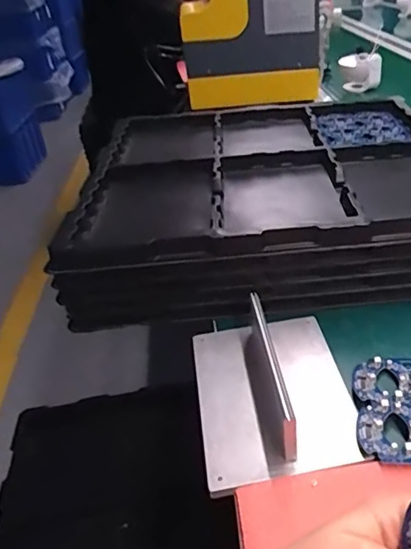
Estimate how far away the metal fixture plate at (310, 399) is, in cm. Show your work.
Opposite edges: (256, 294), (300, 473)
Physical span ≈ 17.6 cm
Apparent span = sqrt((300 - 256)^2 + (473 - 294)^2) = 184 px
Focal length ≈ 510 px
Depth = focal length * physical span / apparent span = 510 * 17.6 / 184 = 48.8 cm
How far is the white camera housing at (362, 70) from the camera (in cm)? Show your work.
Opposite edges: (338, 66), (382, 66)
Physical span ≈ 12.6 cm
Apparent span = 382 - 338 = 44 px
Depth = focal length * physical span / apparent span = 510 * 12.6 / 44 = 146.0 cm
